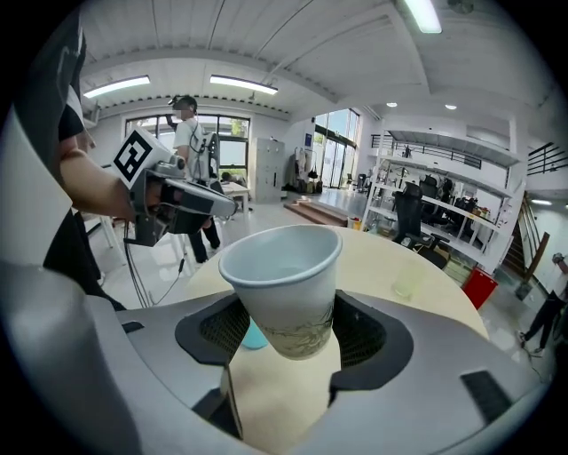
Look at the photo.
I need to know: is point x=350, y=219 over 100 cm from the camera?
yep

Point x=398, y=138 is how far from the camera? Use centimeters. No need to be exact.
roughly 154 cm

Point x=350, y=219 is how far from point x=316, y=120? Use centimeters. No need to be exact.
roughly 422 cm

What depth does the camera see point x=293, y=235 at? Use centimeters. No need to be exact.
roughly 10 cm

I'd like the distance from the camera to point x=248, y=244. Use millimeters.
roughly 91 mm

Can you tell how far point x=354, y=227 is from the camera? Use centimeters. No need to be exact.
roughly 226 cm

